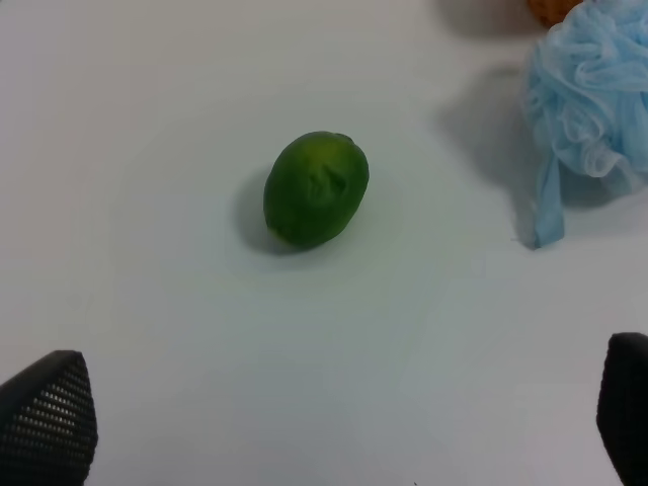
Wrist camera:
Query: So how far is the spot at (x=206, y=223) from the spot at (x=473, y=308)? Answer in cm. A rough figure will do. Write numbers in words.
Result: fifteen centimetres
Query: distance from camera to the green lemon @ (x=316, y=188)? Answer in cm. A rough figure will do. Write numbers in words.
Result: twenty-nine centimetres
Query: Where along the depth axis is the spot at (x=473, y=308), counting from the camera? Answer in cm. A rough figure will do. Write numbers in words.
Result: thirty centimetres
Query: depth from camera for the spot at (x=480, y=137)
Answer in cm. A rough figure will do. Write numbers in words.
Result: thirty-six centimetres
